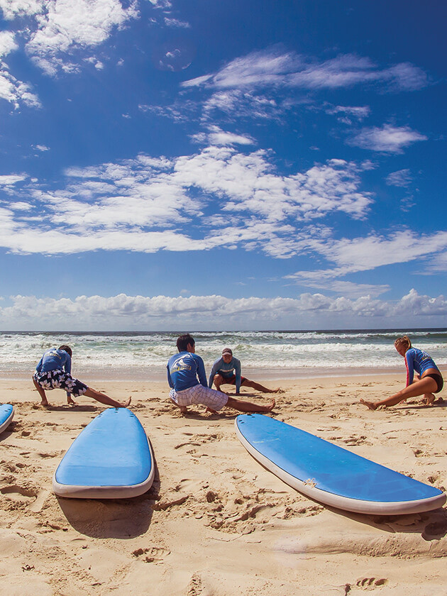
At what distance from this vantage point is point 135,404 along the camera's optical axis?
615 centimetres

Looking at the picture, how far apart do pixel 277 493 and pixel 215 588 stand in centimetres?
98

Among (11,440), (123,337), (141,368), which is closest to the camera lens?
(11,440)

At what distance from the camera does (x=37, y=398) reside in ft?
22.4

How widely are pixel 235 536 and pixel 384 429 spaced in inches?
112

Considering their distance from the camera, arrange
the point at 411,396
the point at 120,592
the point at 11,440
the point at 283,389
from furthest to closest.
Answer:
the point at 283,389, the point at 411,396, the point at 11,440, the point at 120,592

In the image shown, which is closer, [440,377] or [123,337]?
[440,377]

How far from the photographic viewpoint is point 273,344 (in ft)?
71.1

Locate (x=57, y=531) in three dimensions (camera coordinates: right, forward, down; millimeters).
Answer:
(-955, 2125, 1342)

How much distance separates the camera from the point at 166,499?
8.39 ft

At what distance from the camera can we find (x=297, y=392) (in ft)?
24.8

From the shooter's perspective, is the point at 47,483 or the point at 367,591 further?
the point at 47,483

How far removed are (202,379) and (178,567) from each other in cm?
334

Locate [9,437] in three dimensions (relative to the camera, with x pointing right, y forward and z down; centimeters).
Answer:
(-232, 401, 151)

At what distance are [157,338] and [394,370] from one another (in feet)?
82.9

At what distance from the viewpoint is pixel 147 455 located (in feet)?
9.90

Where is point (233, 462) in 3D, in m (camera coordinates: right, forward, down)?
(0.09, 3.30, 1.46)

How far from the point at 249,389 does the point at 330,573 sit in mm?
6156

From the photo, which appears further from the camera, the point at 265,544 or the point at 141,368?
the point at 141,368

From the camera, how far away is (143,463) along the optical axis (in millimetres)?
2805

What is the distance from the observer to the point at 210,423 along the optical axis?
486 centimetres

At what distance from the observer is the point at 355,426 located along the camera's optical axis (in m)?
4.57

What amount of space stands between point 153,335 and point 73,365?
28081mm
